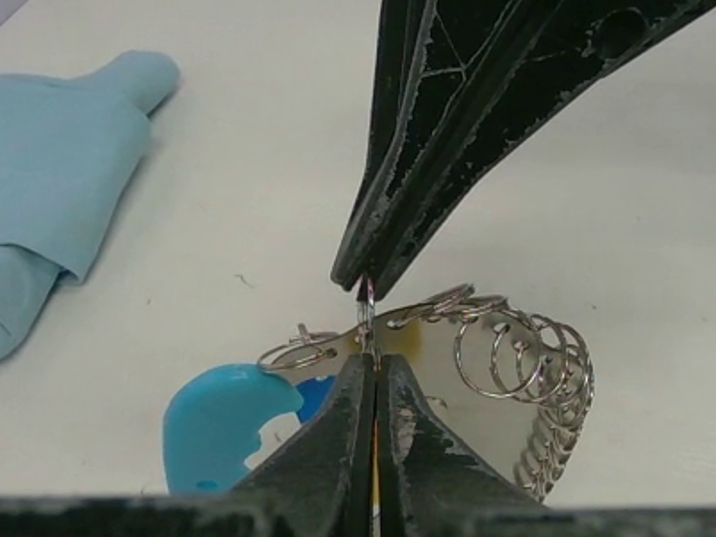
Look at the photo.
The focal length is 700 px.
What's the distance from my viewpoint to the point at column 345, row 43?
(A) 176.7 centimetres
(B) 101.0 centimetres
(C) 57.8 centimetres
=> (C) 57.8 centimetres
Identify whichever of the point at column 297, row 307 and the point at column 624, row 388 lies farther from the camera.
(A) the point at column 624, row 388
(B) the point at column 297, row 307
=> (B) the point at column 297, row 307
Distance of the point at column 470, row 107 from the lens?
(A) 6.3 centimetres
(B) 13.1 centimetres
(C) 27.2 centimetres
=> (B) 13.1 centimetres
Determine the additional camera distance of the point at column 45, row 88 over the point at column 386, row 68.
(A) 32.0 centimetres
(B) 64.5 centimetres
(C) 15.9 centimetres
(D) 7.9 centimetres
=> (A) 32.0 centimetres
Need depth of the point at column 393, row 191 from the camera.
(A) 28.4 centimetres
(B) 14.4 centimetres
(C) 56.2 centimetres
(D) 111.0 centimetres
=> (B) 14.4 centimetres
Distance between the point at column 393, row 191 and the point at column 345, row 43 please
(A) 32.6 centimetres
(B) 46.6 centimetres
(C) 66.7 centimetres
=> (B) 46.6 centimetres
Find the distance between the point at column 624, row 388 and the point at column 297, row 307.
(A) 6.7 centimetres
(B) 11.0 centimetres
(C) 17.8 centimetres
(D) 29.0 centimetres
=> (C) 17.8 centimetres
